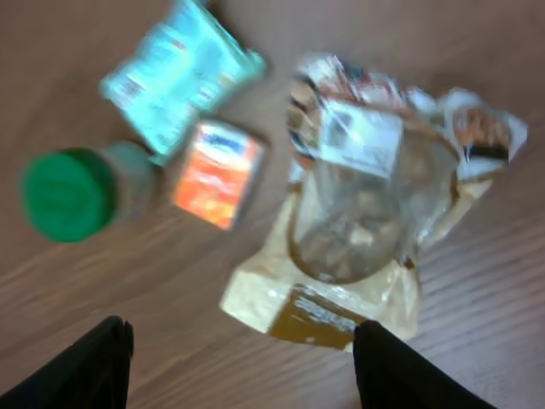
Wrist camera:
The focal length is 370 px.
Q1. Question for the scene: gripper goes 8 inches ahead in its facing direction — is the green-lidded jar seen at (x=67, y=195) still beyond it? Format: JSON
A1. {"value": false}

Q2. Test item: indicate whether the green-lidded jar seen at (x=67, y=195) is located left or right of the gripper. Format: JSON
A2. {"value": "left"}

